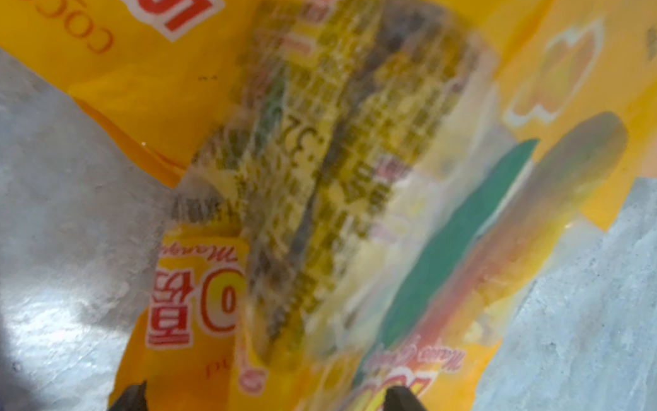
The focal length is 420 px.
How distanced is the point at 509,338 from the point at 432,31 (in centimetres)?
22.5

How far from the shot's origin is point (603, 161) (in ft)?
0.376

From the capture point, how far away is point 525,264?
0.396 ft

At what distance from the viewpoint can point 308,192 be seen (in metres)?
0.061

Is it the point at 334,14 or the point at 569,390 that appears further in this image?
the point at 569,390

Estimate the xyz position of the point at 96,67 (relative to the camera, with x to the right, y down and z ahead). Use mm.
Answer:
(-44, -24, 73)

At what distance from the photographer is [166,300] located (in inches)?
3.50

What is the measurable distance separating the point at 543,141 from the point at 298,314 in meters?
0.053

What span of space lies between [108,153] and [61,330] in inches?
2.05

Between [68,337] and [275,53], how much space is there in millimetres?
108

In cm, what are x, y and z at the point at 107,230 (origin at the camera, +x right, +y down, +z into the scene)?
(-6.7, 0.7, 12.0)

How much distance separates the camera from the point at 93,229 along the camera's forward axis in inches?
4.63

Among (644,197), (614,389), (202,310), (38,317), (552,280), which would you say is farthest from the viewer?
(614,389)

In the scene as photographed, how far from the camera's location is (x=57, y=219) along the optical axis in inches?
4.40

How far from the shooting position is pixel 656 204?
294 millimetres

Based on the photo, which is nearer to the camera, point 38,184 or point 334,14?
point 334,14

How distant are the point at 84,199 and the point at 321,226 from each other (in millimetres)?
88

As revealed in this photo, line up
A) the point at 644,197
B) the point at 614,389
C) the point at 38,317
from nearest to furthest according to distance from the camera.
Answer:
1. the point at 38,317
2. the point at 644,197
3. the point at 614,389

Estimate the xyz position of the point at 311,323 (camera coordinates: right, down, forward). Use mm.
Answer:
(-3, 16, 63)

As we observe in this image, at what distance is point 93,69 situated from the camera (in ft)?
0.239

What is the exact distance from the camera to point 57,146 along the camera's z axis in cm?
10.7

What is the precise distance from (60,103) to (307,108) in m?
0.083

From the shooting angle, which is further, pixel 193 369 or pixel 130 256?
pixel 130 256
